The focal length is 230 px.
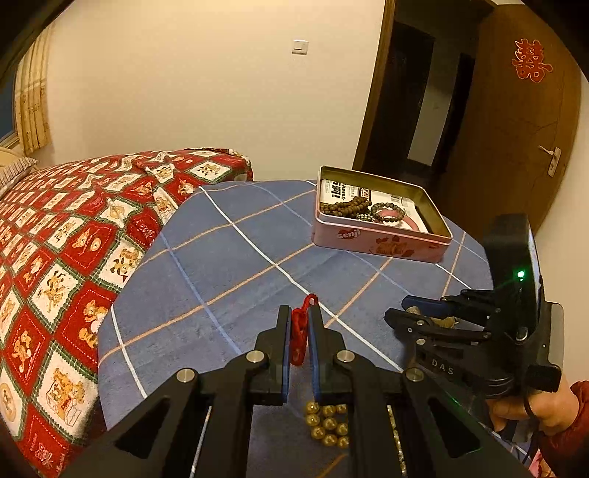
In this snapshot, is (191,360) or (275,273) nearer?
(191,360)

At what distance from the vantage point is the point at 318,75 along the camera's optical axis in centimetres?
98.2

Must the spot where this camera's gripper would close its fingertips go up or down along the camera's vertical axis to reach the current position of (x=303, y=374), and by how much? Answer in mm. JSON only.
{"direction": "down", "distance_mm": 63}

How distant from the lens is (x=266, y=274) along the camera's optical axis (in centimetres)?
23.7

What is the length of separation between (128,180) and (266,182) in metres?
0.297

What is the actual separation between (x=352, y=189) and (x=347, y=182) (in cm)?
1.6

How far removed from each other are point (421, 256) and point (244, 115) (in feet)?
4.331

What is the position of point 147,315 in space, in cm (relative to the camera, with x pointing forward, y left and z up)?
(17.1, 13.8, -5.8)

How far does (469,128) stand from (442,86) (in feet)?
5.494

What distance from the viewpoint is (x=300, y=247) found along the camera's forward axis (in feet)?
0.910

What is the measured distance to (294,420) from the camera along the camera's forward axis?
0.439ft

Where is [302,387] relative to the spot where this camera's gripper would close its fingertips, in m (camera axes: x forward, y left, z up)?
(0.025, -0.005, -0.070)

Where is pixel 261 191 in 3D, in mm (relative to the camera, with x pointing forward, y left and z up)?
(357, 57, 101)

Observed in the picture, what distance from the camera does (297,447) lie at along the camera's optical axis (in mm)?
116

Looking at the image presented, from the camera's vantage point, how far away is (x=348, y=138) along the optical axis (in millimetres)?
1234

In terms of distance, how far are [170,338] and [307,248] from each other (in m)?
0.185

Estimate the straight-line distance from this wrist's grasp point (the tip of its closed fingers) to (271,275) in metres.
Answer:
0.110

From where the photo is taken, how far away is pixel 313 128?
1.210 meters

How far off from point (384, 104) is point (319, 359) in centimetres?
309.3

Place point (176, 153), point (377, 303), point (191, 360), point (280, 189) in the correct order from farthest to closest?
point (176, 153), point (280, 189), point (377, 303), point (191, 360)

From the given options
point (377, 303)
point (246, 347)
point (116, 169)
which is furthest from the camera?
point (116, 169)

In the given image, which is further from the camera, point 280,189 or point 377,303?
point 280,189

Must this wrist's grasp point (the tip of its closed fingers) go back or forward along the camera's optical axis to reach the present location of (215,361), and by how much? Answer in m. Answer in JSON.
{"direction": "forward", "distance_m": 0.028}

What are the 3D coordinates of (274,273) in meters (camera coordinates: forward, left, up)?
(0.241, 0.024, -0.021)

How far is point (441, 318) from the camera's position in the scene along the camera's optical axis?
0.181m

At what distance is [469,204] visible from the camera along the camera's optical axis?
115.1cm

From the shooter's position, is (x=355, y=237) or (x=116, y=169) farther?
(x=116, y=169)
